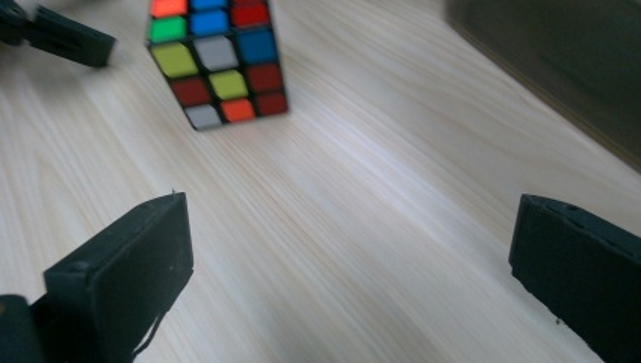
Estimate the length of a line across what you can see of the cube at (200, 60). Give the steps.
True size: about 5.3 cm
Endpoints: (160, 68), (275, 47)
Apparent size = sqrt((275 - 160)^2 + (68 - 47)^2) = 117 px
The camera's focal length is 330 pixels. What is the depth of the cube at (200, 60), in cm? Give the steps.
Depth = focal length * true size / apparent size = 330 * 5.3 / 117 = 14.9 cm
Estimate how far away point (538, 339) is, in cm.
12.5
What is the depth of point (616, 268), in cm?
6.1
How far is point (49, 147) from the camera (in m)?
0.18
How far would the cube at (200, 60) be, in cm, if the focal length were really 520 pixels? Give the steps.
Depth = focal length * true size / apparent size = 520 * 5.3 / 117 = 23.6 cm
